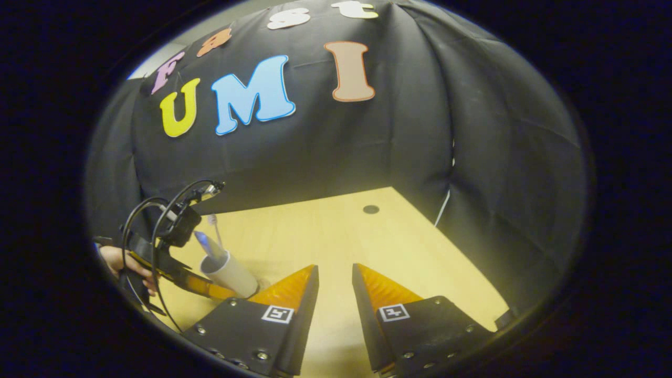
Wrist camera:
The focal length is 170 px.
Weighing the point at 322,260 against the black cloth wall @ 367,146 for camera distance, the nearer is the point at 322,260.
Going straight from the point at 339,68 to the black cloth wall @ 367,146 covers 13.7 inches.
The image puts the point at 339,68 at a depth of 16.8 inches.
